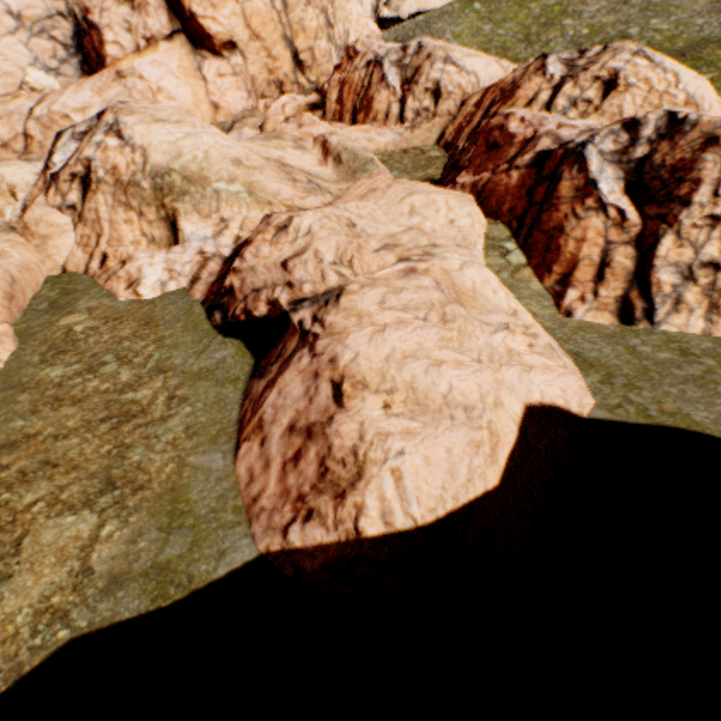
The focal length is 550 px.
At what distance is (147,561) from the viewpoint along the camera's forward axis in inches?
461

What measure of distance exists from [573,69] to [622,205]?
19.7 meters

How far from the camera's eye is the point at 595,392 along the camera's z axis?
15.6m

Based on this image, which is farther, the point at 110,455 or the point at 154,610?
the point at 110,455

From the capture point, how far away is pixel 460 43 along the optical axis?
62.5 m

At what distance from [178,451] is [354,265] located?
7.42 meters

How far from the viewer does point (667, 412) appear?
576 inches

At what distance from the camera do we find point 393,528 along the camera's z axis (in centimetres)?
1043

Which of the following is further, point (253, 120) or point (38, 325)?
point (253, 120)

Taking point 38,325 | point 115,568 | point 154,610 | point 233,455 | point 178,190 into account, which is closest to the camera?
point 154,610

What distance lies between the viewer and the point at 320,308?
15626mm

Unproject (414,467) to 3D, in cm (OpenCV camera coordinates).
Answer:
(109, 214, 1131)

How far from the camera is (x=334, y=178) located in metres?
32.6

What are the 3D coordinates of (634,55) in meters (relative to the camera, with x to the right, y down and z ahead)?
(15.57, -17.34, 30.29)

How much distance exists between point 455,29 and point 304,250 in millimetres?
61260

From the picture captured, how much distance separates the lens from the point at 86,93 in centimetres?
4823

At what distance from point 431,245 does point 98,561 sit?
42.4 ft

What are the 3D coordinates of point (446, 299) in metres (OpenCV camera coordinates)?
(2.49, -1.78, 15.80)

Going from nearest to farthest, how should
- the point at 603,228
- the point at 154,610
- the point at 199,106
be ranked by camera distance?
the point at 154,610 → the point at 603,228 → the point at 199,106

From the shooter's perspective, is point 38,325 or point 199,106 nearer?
point 38,325

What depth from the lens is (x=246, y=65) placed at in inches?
2181

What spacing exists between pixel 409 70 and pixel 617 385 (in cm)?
3779

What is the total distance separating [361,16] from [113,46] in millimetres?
31079
